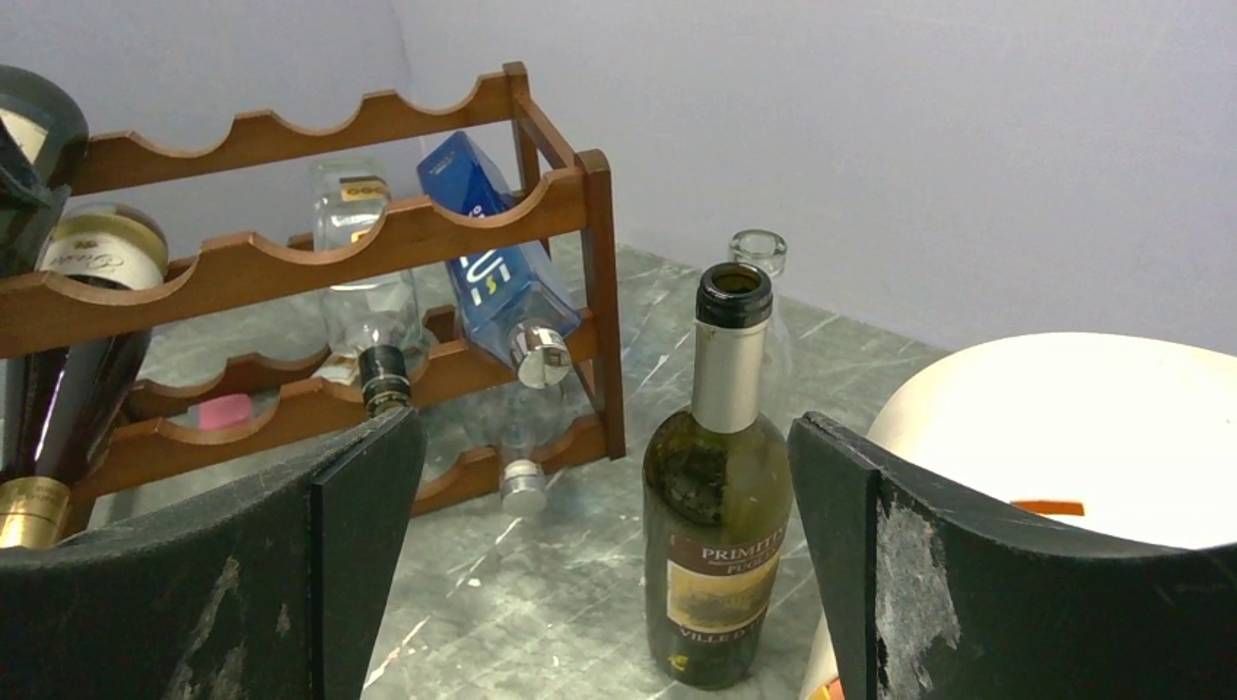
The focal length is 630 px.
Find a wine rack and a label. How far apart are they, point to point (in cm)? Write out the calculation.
Wine rack: at (61, 312), depth ≈ 31.9 cm
Label: at (719, 576), depth ≈ 30.5 cm
Difference in the image plane ≈ 35.7 cm
Depth difference = 31.9 - 30.5 = 1.4 cm
Straight-line distance = sqrt(difference in the image plane^2 + depth difference^2) = sqrt(35.7^2 + 1.4^2) = 35.7 cm
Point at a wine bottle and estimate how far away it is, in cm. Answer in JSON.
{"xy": [719, 495], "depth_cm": 28.2}
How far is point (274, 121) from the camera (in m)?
0.486
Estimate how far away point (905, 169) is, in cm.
58.1
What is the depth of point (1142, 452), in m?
0.226
